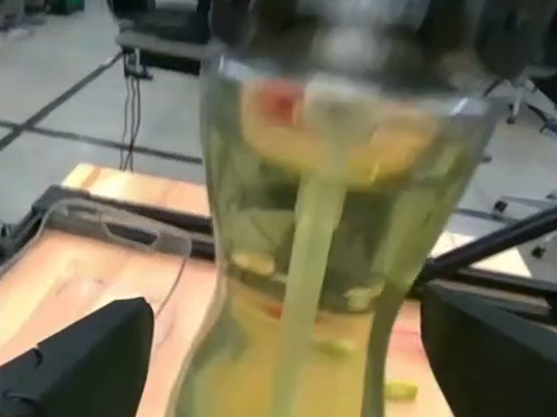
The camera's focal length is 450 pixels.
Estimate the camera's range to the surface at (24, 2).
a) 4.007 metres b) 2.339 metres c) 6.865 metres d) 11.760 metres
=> a) 4.007 metres
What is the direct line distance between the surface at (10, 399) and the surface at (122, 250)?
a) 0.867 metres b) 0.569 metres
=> b) 0.569 metres
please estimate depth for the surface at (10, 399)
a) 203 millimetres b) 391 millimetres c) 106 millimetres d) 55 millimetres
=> d) 55 millimetres
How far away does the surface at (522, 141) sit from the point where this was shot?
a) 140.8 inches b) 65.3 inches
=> a) 140.8 inches
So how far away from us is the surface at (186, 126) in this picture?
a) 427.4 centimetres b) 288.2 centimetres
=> b) 288.2 centimetres
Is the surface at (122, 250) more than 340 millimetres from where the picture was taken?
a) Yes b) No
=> a) Yes
